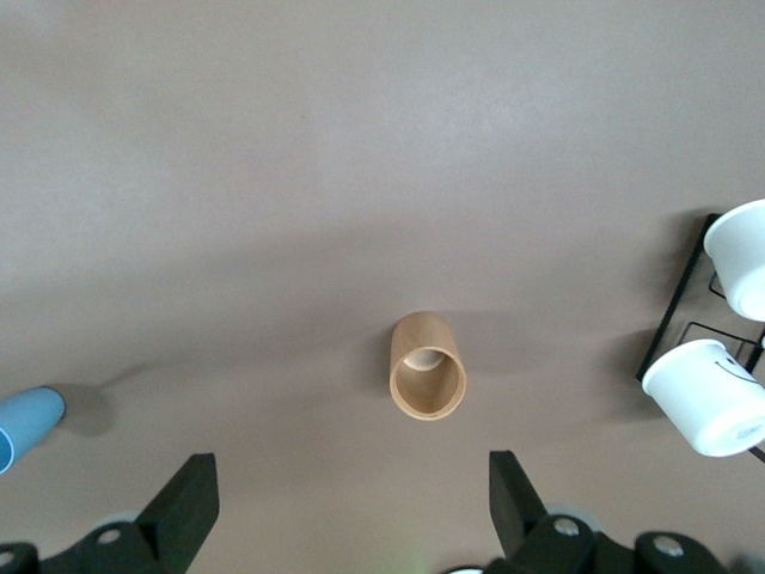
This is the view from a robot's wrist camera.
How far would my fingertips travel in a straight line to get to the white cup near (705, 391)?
17.2 inches
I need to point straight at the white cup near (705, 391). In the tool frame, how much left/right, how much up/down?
right: 12.9 inches; down: 2.9 inches
